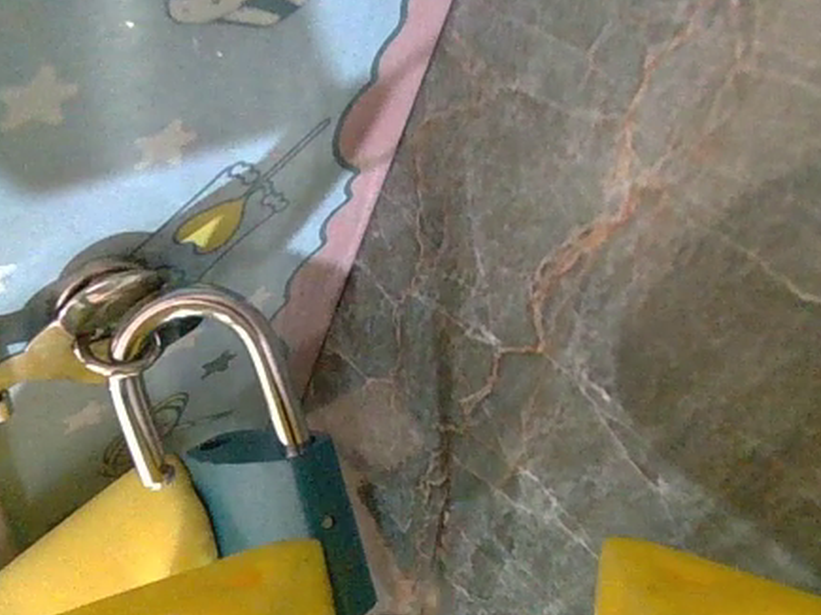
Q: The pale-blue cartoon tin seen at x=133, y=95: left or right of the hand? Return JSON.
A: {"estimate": "left"}
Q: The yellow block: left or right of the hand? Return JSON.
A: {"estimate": "left"}
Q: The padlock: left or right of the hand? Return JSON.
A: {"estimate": "left"}
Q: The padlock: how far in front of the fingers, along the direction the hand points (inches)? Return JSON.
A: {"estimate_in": 0.5}
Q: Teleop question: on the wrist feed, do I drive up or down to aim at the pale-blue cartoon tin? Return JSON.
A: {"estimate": "up"}
